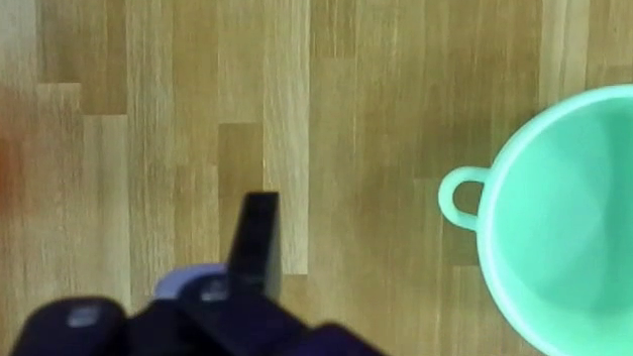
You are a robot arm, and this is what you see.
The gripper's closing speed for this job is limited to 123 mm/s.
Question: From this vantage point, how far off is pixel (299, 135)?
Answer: That's 44.4 cm.

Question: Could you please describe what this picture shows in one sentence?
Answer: A mint-green round container with a small loop handle sits on a wood-patterned surface, with a dark, blurry gripper at the lower left.

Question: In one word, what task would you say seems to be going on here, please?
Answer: Grasping

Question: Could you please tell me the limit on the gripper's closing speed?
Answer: 123 mm/s

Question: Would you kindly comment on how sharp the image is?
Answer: The image is somewhat soft, and the gripper close to the camera is clearly blurred.

